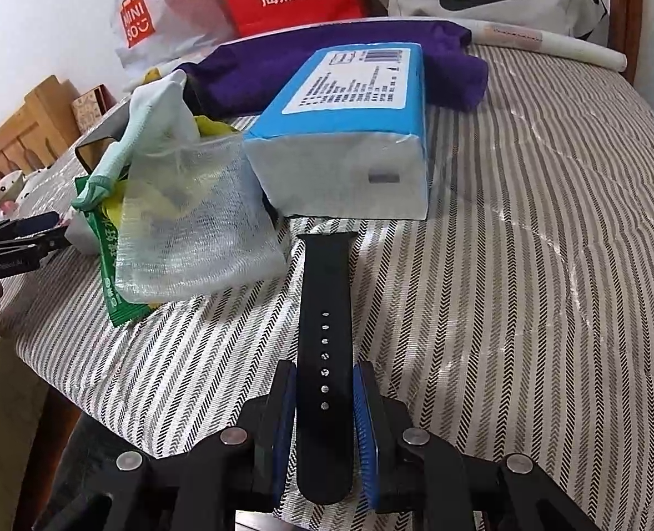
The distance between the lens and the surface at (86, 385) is 16.0 cm.
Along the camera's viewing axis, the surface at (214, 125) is 21.4 cm out.
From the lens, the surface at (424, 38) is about 34.3 cm away.
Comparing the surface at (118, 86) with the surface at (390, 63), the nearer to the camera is the surface at (390, 63).
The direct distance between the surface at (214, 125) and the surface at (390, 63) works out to 12.6 cm.
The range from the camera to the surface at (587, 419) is 10.2 cm.
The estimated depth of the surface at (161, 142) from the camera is 18.0 cm.
